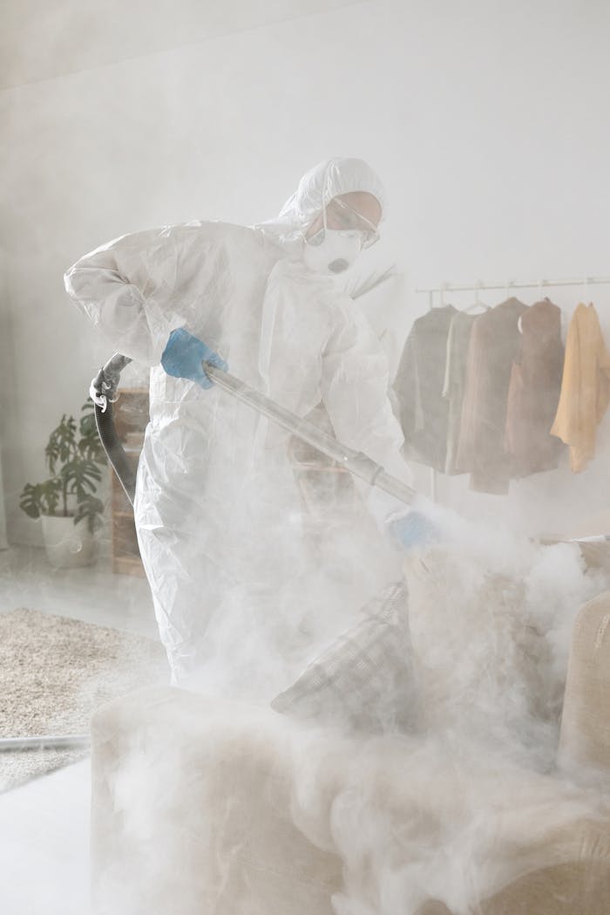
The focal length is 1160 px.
Which sits closer to the camera, the face mask at 332,250 or the plaid pillow at 362,673, in this frame?
the plaid pillow
How far away does the black hose at 115,450 sit from the point where this was shot?
approximately 313 centimeters
Please tell me the depth of point 155,269 as seen from the camera.
approximately 287 centimeters
Which is further into the scene, the blue glove at 189,358 or point 6,561?
point 6,561
